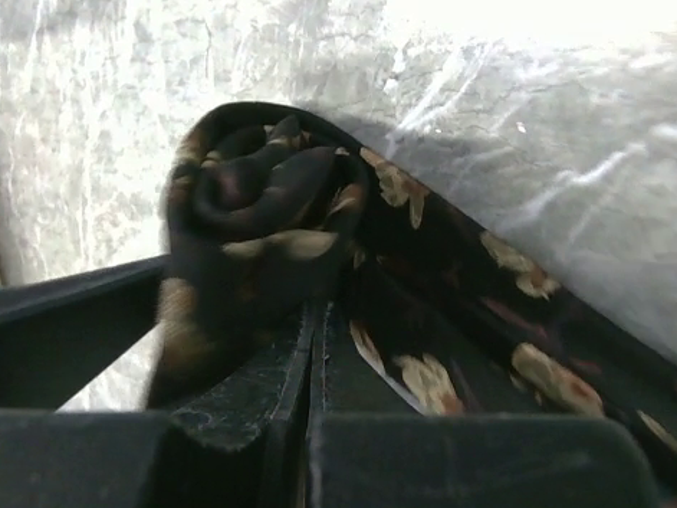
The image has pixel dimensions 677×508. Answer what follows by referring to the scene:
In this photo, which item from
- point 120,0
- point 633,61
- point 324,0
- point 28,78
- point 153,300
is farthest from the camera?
point 28,78

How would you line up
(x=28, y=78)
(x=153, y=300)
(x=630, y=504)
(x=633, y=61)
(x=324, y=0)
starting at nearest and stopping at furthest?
(x=630, y=504) < (x=633, y=61) < (x=153, y=300) < (x=324, y=0) < (x=28, y=78)

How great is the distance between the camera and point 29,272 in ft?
1.47

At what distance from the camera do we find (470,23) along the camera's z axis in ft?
0.49

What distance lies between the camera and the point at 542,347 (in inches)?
6.13

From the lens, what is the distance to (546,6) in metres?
0.14

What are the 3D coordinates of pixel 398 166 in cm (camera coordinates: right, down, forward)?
(1.9, -2.8, 17.8)

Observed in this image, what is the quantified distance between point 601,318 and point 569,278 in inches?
0.52

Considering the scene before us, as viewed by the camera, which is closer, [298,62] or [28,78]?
[298,62]

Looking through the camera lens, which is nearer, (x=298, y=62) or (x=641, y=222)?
(x=641, y=222)

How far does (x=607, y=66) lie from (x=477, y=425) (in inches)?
4.86

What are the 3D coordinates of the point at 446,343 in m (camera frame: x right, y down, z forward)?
(0.033, 0.027, 0.172)

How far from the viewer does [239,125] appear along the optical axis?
179 millimetres

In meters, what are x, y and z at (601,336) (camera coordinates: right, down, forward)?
(0.068, 0.021, 0.145)

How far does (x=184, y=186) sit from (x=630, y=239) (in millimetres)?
112

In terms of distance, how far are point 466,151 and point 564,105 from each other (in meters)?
0.03

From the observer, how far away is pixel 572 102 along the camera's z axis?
138 mm

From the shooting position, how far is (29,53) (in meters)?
0.34

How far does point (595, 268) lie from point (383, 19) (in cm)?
9.3

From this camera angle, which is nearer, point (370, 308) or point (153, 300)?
point (153, 300)

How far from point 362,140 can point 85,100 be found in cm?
19.5

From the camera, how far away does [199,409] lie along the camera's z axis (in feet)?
0.26

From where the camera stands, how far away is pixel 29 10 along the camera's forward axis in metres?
0.32
